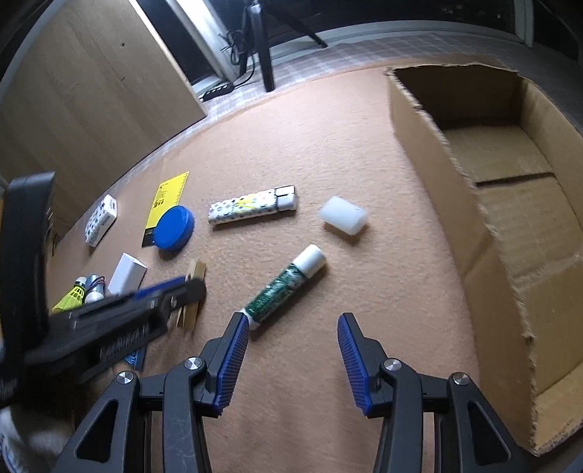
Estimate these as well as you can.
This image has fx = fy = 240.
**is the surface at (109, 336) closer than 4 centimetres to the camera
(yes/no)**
No.

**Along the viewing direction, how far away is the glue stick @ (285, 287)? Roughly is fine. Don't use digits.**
Fourteen centimetres.

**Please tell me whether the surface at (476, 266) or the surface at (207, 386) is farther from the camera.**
The surface at (476, 266).

